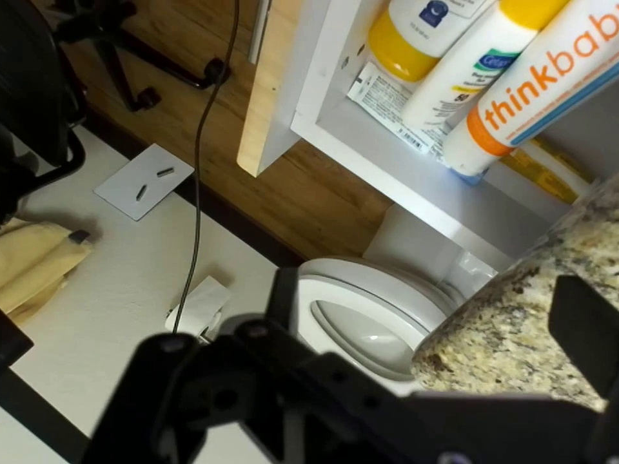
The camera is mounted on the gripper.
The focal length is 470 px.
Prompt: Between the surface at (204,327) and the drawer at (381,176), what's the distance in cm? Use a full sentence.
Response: Going straight from the surface at (204,327) to the drawer at (381,176) covers 118 cm.

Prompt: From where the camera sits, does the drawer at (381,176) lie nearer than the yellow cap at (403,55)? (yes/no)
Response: No

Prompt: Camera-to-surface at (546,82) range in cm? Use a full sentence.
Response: From the viewpoint of this photo, the surface at (546,82) is 23 cm away.

